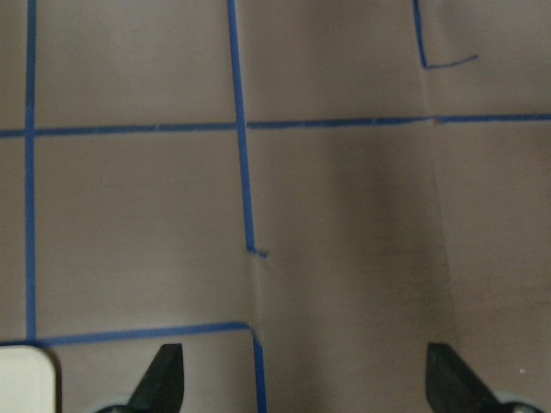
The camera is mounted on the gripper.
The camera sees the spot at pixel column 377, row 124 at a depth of 51.8 centimetres.
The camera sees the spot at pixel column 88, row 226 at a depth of 44.5 centimetres.
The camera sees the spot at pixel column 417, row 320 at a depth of 47.2 centimetres.
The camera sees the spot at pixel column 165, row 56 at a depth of 49.8 centimetres.
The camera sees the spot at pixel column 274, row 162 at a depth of 48.8 centimetres.
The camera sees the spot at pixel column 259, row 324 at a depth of 44.7 centimetres.
